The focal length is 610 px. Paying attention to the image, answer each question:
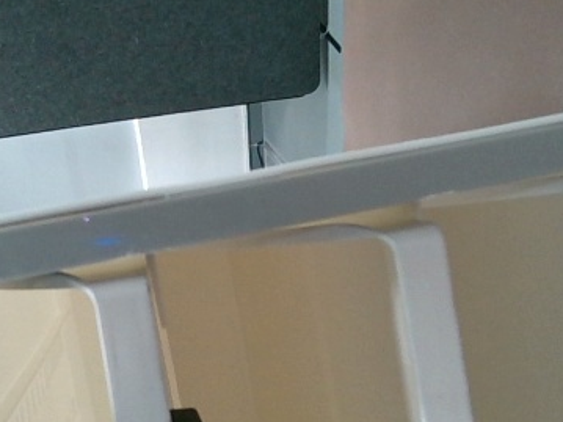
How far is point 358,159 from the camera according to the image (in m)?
0.14

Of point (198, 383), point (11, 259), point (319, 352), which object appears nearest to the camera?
point (11, 259)

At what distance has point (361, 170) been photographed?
13.5 cm

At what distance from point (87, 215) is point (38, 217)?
10 mm

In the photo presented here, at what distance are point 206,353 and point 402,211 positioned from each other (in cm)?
9.4

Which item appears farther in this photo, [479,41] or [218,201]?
[479,41]

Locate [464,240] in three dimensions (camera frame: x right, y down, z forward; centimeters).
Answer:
(5.1, 0.9, 17.9)

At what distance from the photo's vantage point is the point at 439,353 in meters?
0.14

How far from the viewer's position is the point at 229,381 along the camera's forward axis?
20.3 cm

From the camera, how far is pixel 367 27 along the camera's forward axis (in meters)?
0.55

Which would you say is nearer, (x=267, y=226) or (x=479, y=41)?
(x=267, y=226)

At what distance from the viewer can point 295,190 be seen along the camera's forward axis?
0.13m

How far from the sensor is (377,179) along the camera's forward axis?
0.446 feet

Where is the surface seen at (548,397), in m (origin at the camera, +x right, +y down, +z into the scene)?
(0.083, 0.059, 0.200)

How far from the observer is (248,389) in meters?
0.20

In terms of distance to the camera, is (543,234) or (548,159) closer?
(548,159)

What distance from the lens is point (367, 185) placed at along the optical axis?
0.445 ft

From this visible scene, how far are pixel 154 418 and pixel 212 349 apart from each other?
0.259 ft

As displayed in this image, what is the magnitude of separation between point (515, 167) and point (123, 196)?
0.09m

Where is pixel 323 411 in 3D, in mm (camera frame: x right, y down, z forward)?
(12, 60, 182)

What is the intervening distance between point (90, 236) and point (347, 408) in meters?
0.09

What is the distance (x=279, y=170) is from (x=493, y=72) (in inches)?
11.32

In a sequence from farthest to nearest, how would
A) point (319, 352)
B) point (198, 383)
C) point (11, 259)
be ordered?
point (198, 383) > point (319, 352) > point (11, 259)
